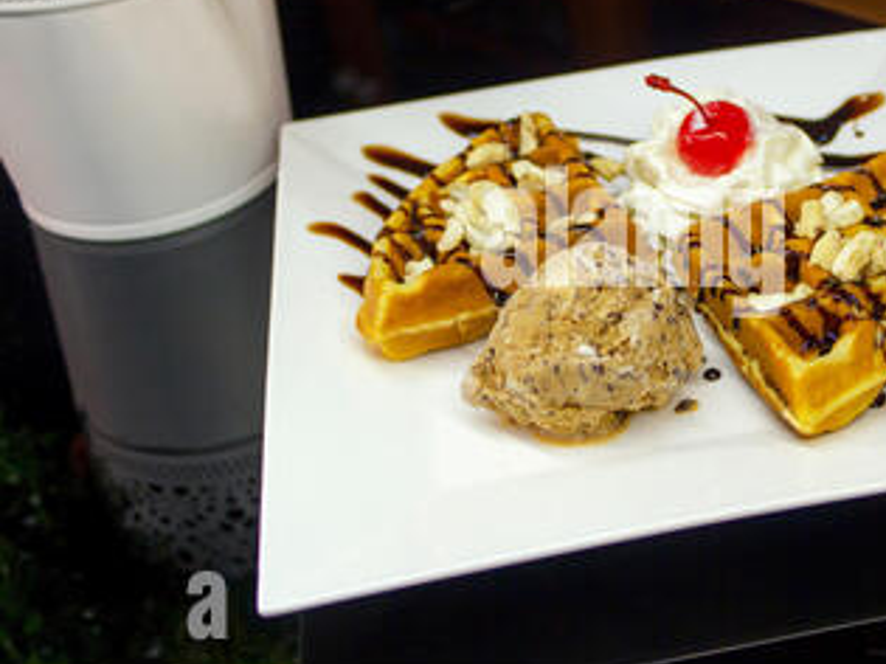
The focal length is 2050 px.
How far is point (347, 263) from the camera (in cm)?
68.7
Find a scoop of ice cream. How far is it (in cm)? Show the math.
Pixel: (586, 344)
Edge pixels: (468, 398), (687, 302)
Span in the image = sqrt((687 - 468)^2 + (398 - 302)^2) = 239 px
Actual span ≈ 7.1 cm
Distance = focal length * actual span / span in the image = 2050 * 7.1 / 239 = 60.9 cm
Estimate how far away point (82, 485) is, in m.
0.639
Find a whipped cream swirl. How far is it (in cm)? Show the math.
Pixel: (713, 192)
Edge pixels: (623, 195), (817, 147)
Span in the image = sqrt((817 - 623)^2 + (195 - 147)^2) = 200 px
Actual span ≈ 6.8 cm
Distance = focal length * actual span / span in the image = 2050 * 6.8 / 200 = 69.7 cm
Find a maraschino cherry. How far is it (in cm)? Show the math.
Pixel: (710, 133)
Edge pixels: (656, 77), (738, 161)
Span in the image = sqrt((738 - 656)^2 + (161 - 77)^2) = 117 px
Actual span ≈ 4.0 cm
Distance = focal length * actual span / span in the image = 2050 * 4.0 / 117 = 70.1 cm
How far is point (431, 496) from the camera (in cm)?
59.5
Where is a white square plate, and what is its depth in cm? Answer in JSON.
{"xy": [724, 460], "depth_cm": 59.9}
